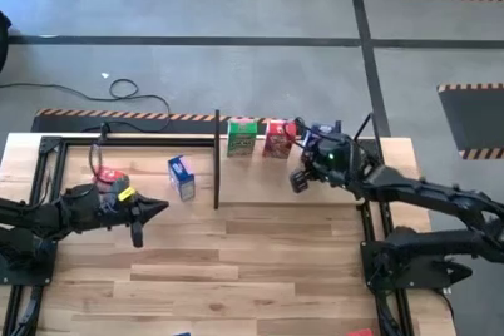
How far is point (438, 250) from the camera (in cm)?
81.7
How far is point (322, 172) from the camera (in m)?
0.94
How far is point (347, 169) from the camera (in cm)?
85.2
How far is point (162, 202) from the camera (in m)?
0.93
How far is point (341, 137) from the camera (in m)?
0.85
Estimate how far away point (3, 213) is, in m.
0.75
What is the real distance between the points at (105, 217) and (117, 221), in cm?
2.7
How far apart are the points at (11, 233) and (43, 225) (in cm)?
12.3
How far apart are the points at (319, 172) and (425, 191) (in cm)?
25.8
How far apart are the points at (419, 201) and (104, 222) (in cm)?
64.0
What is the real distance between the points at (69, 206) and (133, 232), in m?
0.14
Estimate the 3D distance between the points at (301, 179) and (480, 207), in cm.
37.1
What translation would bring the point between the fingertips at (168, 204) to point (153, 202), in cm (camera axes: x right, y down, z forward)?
-3.3, -0.6, -1.5
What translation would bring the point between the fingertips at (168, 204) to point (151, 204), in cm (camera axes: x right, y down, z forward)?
-4.0, 0.0, -1.0
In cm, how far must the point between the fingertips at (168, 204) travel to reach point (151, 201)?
4.2
